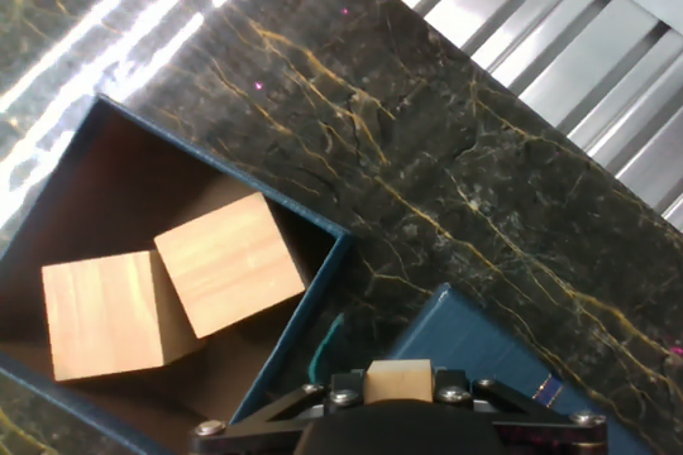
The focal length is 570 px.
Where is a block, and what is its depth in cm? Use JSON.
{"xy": [232, 269], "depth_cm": 29.5}
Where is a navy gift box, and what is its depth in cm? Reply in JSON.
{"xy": [133, 183], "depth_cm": 35.4}
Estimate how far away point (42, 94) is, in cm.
36.0
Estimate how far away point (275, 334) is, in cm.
35.1
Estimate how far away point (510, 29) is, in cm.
36.5
